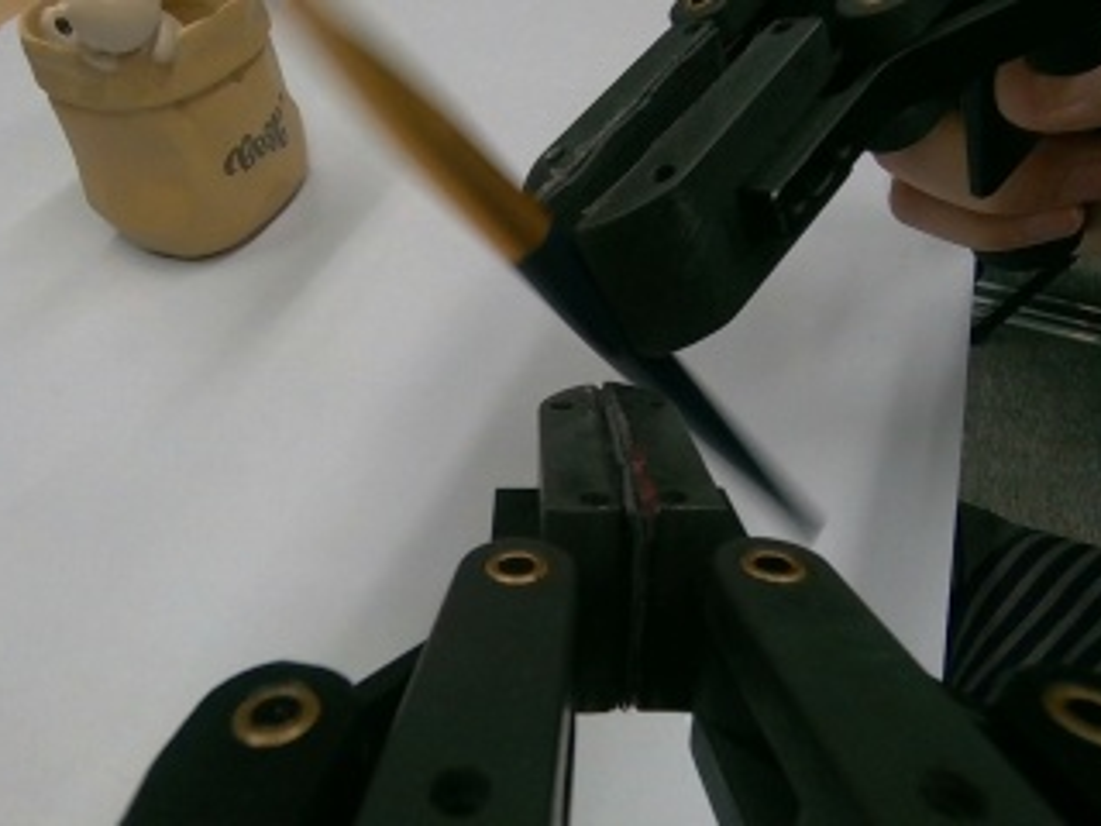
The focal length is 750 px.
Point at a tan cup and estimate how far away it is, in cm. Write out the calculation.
Pixel: (180, 111)
Edge pixels: (71, 147), (280, 77)
Size in pixels = sqrt((280 - 71)^2 + (147 - 77)^2) = 220 px
Real size: about 7.5 cm
Depth = focal length * real size / size in pixels = 750 * 7.5 / 220 = 25.6 cm
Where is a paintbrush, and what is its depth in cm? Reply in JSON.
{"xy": [504, 211], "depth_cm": 8.9}
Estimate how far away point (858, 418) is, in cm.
23.2
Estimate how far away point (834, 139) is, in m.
0.097
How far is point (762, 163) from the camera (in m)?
0.095
